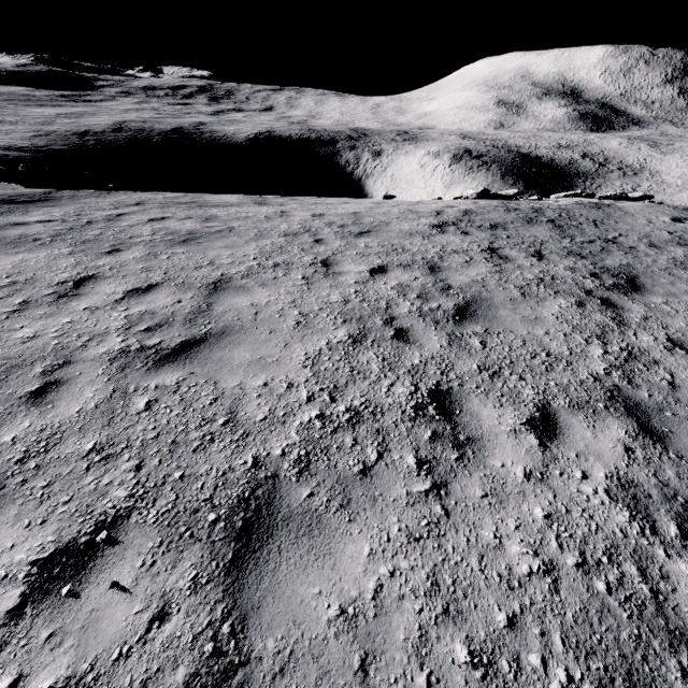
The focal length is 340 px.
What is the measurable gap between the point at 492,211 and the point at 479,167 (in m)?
72.7

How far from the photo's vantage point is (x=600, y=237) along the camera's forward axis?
9.73 m

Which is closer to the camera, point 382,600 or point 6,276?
point 382,600

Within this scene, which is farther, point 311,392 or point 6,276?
point 6,276

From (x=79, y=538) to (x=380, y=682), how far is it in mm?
2158

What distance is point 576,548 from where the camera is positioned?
8.32 feet

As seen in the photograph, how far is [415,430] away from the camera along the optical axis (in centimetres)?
338

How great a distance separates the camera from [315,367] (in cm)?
410

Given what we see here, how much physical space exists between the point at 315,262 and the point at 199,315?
272 centimetres

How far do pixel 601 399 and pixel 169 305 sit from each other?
5.78 m

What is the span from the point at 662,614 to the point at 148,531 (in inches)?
137

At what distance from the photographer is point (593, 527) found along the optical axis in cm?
268

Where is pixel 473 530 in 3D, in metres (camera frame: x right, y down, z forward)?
(0.98, 1.41, 2.60)

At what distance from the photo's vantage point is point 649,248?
29.7 feet

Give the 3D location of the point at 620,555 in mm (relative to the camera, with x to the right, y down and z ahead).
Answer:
(2026, 1546, 2518)

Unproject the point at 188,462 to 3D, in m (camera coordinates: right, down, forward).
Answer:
(-1.32, 1.01, 2.93)

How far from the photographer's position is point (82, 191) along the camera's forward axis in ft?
35.1

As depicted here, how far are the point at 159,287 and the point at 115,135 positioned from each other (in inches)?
3766

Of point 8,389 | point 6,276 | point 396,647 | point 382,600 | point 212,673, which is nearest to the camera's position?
point 212,673

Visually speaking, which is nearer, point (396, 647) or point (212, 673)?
point (212, 673)

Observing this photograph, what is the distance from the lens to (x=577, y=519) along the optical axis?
8.93ft

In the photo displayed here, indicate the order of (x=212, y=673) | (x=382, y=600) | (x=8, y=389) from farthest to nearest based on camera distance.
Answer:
(x=8, y=389)
(x=382, y=600)
(x=212, y=673)

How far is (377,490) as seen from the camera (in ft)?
9.26
